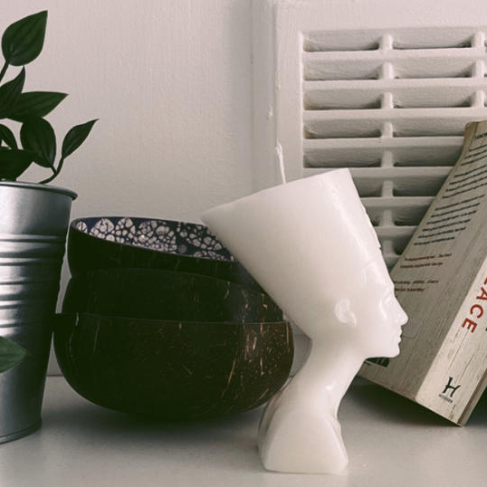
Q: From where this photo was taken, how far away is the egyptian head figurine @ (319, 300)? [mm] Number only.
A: 507
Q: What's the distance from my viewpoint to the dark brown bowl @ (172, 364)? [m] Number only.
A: 0.54
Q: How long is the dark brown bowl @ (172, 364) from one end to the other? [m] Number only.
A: 0.13
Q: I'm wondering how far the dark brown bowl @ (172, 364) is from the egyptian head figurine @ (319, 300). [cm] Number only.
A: 9
